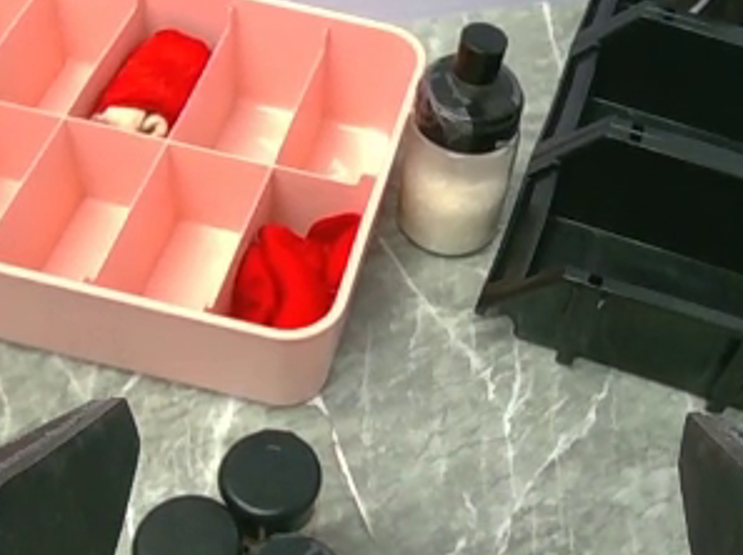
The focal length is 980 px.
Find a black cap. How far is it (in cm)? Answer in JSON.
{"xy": [273, 468], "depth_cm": 38.9}
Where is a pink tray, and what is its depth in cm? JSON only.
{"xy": [38, 226], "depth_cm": 53.2}
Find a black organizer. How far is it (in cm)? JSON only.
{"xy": [694, 246], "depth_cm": 61.2}
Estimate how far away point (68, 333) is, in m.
0.50
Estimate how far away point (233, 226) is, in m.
0.58
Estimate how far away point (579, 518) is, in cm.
50.8
